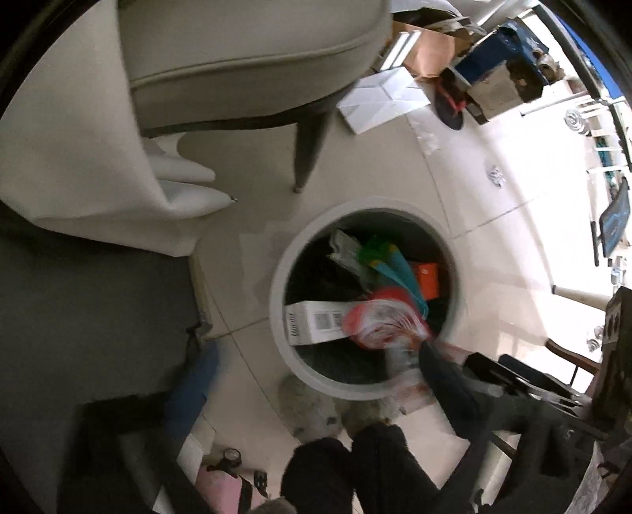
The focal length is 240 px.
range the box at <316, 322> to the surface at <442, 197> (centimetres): 47.8
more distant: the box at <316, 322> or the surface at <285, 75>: box at <316, 322>
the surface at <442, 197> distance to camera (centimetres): 52.9
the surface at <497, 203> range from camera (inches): 21.8
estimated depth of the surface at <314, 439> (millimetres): 453
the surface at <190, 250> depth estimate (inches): 17.2
